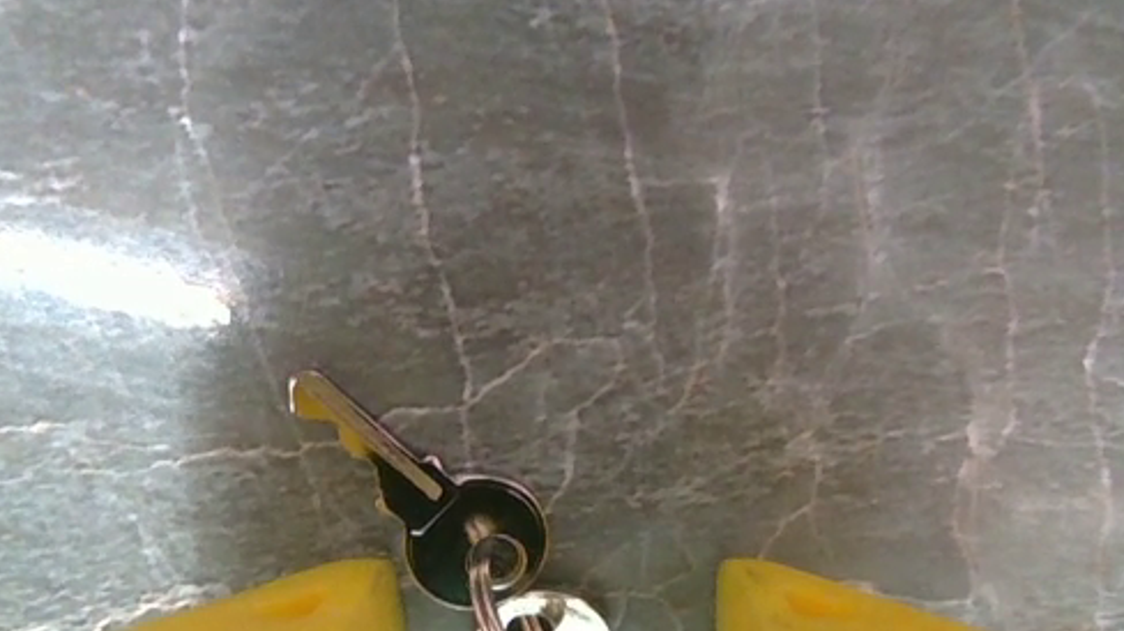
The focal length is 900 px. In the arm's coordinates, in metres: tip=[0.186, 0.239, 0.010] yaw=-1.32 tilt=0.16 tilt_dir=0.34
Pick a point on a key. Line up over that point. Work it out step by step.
Key: pixel (411, 482)
Spot straight below the gripper: (556, 598)
Offset right in the image ≈ -0.013 m
Offset up in the image ≈ 0.016 m
Image right, in the arm's axes = (cos(yaw), sin(yaw)) = (cos(-1.32), sin(-1.32)) = (0.248, -0.969)
Image up, in the arm's axes = (-sin(yaw), cos(yaw)) = (0.969, 0.248)
Move = offset right × image right + offset up × image up = -0.013 × (0.248, -0.969) + 0.016 × (0.969, 0.248) = (0.012, 0.017) m
Goal = tip + move = (0.186, 0.239) + (0.012, 0.017) = (0.198, 0.256) m
Length of the move = √(0.012² + 0.017²) = 0.021 m
Lined up before the move (within 0.02 m)? 0.021 ≥ 0.02, so no
